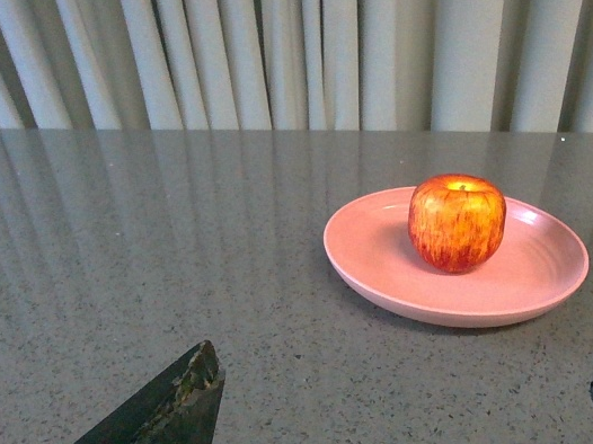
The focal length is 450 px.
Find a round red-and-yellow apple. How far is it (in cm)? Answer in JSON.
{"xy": [457, 211], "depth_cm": 29.2}
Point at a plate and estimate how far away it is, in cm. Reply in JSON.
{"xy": [537, 267], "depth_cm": 33.2}
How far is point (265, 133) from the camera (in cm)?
69.0
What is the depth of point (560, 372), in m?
0.253
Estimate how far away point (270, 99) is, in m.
0.700
